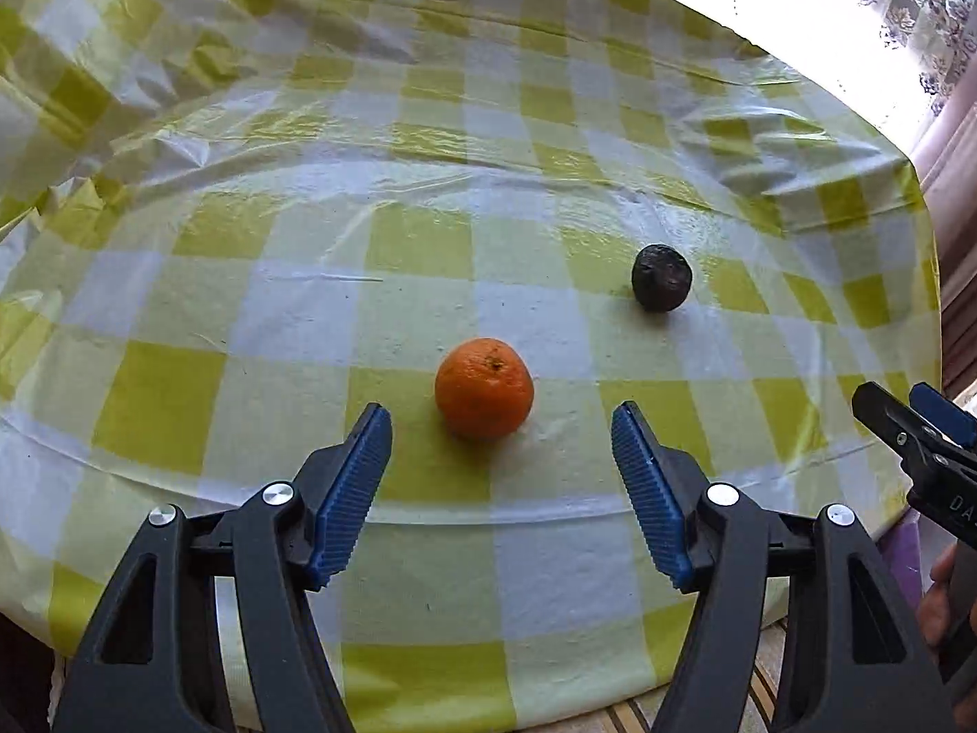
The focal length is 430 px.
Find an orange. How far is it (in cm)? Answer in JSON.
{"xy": [484, 384], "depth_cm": 14.8}
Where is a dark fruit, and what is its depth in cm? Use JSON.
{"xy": [659, 273], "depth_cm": 22.9}
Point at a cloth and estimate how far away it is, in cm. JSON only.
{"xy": [258, 167], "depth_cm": 23.6}
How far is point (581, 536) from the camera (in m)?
0.149
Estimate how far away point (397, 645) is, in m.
0.106
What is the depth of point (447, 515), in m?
0.143
